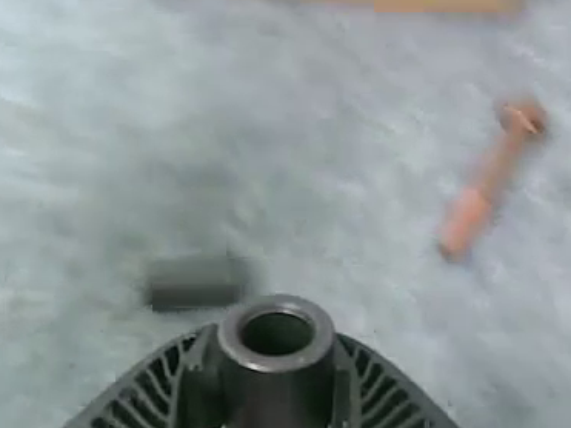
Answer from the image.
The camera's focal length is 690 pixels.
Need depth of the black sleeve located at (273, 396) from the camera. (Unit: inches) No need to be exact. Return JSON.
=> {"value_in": 5}
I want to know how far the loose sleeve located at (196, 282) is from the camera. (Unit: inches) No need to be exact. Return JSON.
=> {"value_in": 10}
